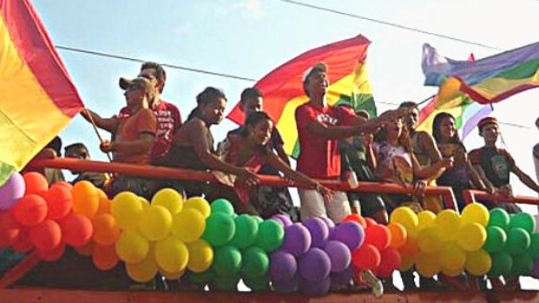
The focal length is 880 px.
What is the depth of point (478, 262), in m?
7.062
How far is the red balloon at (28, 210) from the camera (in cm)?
541.4
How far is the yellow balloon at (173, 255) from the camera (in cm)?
570.3
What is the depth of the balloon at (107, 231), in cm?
562.5
